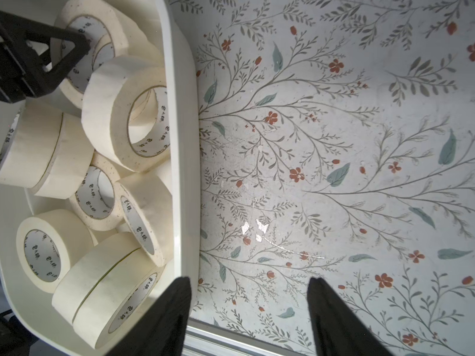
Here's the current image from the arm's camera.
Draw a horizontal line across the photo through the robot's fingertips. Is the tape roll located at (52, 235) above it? Yes.
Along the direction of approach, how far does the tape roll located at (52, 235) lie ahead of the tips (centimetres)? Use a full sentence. Looking down the gripper's axis, the fingertips are behind the tape roll located at (52, 235) by 15.9 centimeters.
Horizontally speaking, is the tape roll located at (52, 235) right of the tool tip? no
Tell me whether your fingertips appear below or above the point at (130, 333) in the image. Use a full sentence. In the image, the fingertips are above the point at (130, 333).
